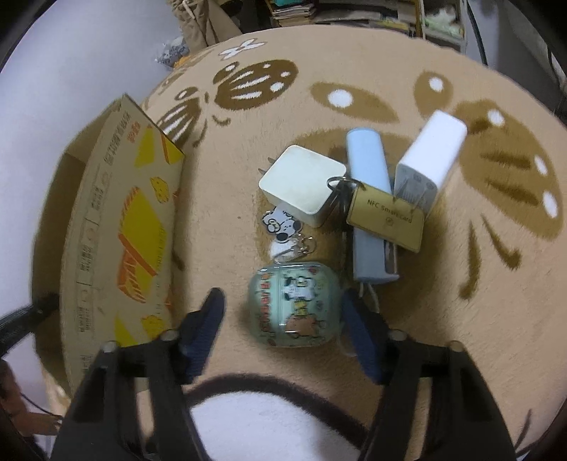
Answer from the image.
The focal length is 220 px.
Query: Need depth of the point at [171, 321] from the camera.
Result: 6.4 inches
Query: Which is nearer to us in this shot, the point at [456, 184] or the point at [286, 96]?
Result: the point at [456, 184]
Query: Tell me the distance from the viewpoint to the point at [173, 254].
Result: 7.3 inches
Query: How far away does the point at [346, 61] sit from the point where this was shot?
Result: 7.7 inches
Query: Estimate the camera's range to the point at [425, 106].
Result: 5.8 inches
